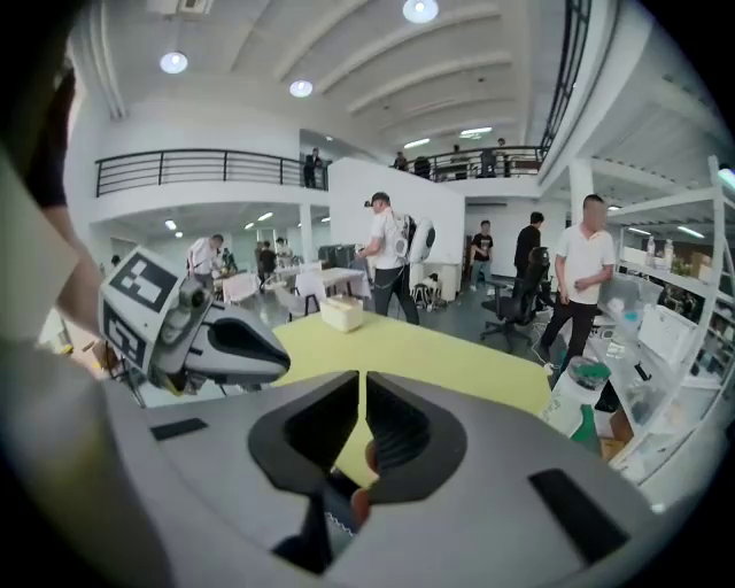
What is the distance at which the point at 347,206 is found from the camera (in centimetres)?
471.7

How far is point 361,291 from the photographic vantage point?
2435 millimetres

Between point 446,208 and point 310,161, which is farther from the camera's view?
point 310,161

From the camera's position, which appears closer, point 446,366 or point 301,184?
point 446,366

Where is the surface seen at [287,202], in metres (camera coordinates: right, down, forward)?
(-2.146, -2.327, 4.271)

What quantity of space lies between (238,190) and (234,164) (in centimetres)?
79.0

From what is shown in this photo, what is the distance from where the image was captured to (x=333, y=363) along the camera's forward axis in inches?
23.90

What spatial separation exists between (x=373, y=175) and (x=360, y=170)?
0.522 m

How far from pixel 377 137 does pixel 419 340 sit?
8765 mm

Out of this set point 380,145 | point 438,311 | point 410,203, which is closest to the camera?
point 438,311

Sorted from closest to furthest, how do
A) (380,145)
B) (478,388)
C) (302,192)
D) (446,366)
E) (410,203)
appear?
(478,388) < (446,366) < (410,203) < (302,192) < (380,145)

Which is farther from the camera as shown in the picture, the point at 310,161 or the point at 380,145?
the point at 380,145

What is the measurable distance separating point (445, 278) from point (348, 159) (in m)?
4.150

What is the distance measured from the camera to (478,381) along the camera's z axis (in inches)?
18.63

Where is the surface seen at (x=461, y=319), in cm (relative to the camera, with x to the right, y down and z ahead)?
(148.6, 51.2, 247.0)

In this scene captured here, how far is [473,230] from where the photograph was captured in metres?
4.810

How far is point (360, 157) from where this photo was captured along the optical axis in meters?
6.560

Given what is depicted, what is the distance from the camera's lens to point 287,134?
12.695 ft

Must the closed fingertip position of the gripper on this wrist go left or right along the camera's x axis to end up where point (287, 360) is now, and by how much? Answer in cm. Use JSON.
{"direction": "left", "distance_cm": 8.7}

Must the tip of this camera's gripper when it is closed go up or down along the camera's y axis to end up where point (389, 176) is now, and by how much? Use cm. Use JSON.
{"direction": "up", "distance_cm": 264.6}

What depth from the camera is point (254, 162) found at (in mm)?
3443

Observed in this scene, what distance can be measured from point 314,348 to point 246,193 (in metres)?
4.502

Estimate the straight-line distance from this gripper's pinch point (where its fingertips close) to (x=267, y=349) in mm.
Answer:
140

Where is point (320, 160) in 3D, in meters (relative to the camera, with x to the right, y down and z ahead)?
(-1.477, -4.210, 4.905)

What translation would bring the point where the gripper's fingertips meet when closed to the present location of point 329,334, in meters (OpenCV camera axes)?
(-0.168, 0.177, 0.698)

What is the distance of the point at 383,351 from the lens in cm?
67.7

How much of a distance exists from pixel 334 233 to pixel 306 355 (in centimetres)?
513.5
